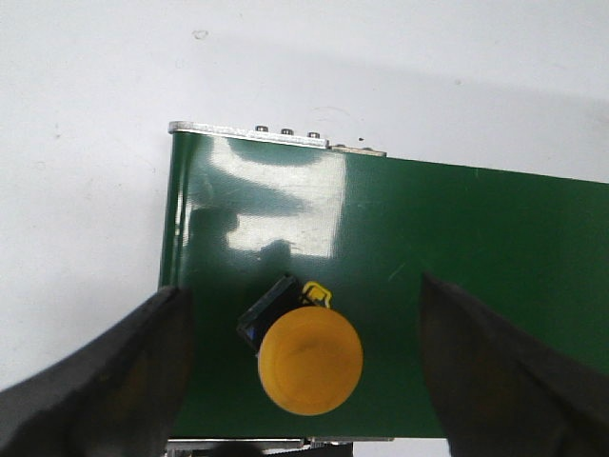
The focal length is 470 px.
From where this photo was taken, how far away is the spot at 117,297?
Somewhere near 0.289 meters.
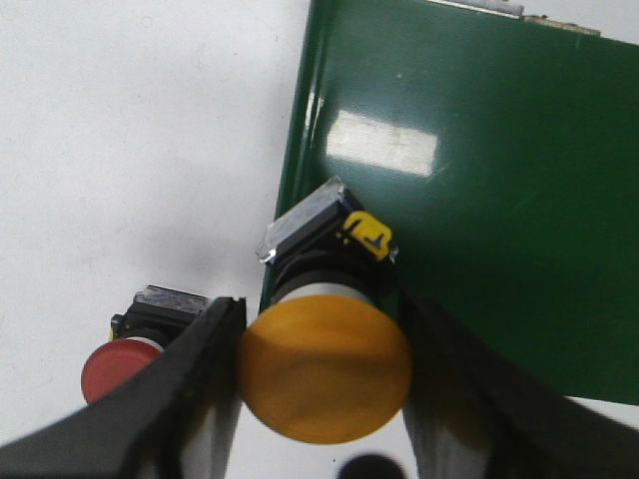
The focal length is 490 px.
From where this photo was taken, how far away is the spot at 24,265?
Somewhere near 0.273 meters.
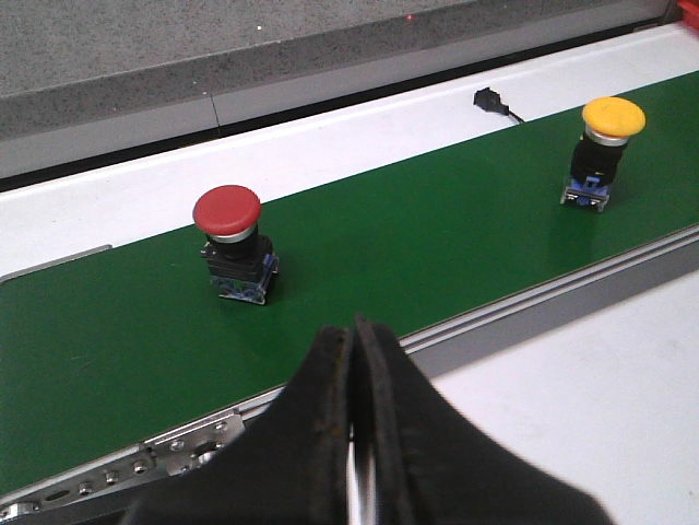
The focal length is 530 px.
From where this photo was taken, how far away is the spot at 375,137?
Somewhere near 0.564 meters.
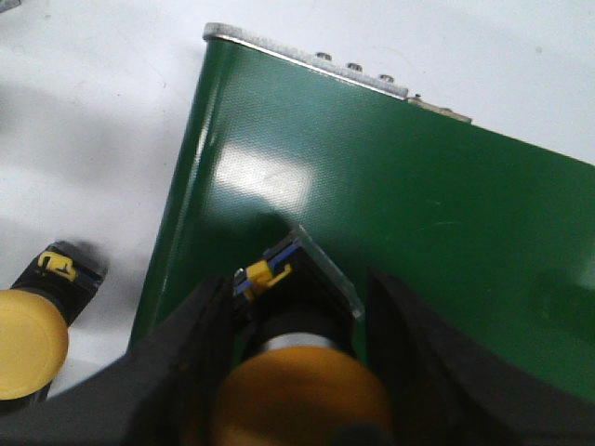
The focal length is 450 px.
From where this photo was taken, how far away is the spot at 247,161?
Somewhere near 0.172 meters.
